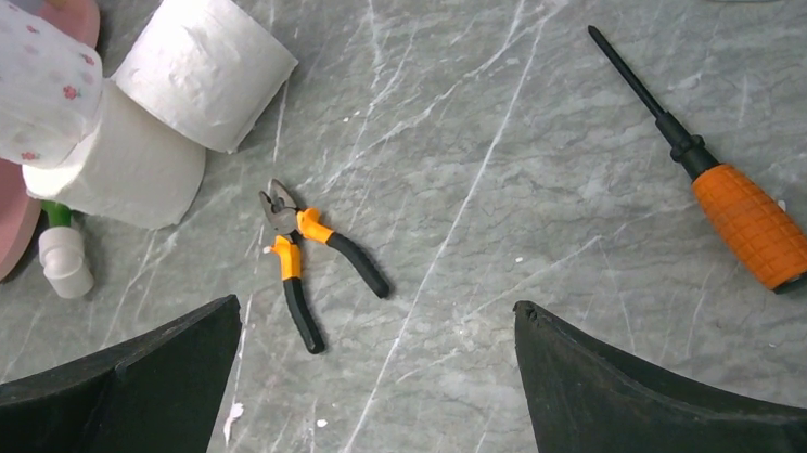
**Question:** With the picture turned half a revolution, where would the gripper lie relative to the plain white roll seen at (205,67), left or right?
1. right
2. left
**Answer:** 2. left

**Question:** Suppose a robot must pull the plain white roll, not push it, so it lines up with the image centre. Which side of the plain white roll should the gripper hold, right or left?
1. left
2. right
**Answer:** 2. right

